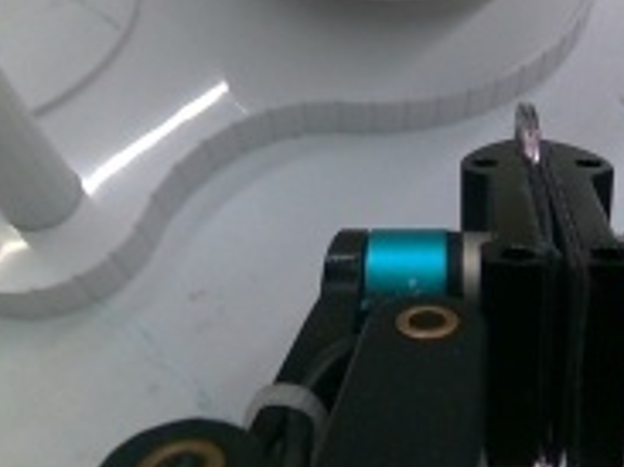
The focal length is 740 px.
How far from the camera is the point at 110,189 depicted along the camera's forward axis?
0.697ft

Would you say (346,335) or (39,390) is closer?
(346,335)

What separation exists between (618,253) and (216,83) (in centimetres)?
17.0

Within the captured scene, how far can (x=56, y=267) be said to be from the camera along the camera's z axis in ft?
0.67

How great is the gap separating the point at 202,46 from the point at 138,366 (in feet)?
0.32

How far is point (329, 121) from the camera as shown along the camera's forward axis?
22.8 cm

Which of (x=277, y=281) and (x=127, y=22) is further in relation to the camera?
(x=127, y=22)

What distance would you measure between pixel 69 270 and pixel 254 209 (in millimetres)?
51

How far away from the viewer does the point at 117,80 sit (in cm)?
23.1

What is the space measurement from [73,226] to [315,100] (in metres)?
0.07

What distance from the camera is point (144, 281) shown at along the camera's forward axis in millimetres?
214

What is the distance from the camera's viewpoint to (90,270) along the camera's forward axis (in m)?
0.20

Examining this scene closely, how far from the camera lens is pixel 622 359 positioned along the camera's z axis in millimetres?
76

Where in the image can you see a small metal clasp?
[530,127]

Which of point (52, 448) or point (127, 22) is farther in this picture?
point (127, 22)

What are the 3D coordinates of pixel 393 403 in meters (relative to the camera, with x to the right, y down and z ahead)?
(0.007, 0.014, 0.061)

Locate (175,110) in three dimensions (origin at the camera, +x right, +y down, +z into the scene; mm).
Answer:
(-39, -36, 224)

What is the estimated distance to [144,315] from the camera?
8.25 inches
